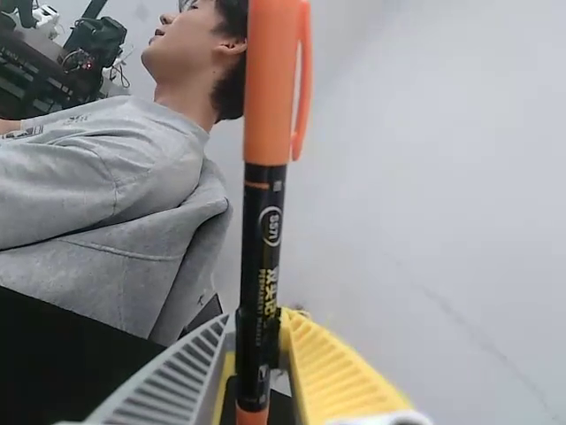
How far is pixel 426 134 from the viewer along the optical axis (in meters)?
0.816

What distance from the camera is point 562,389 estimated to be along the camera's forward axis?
561mm

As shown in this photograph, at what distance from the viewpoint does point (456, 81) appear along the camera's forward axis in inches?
31.08

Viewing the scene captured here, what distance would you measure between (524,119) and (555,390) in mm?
426

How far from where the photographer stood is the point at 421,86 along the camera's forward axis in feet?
2.773

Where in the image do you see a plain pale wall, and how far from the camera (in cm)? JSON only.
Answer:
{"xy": [442, 176], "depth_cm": 77.4}

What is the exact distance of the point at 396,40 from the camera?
915mm

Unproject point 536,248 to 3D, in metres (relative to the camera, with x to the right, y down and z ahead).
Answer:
(0.412, 0.063, 0.633)

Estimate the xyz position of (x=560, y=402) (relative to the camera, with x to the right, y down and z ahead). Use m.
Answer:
(0.402, 0.272, 0.556)

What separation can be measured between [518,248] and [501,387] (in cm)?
21.8

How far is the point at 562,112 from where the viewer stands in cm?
64.4

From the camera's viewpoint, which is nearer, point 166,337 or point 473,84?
point 166,337

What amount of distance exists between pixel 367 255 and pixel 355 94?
0.393 m

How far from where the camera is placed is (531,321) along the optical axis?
61.5 cm

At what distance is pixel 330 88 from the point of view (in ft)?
3.388

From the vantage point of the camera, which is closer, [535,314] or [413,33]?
[535,314]

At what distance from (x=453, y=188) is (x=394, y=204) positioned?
0.394ft
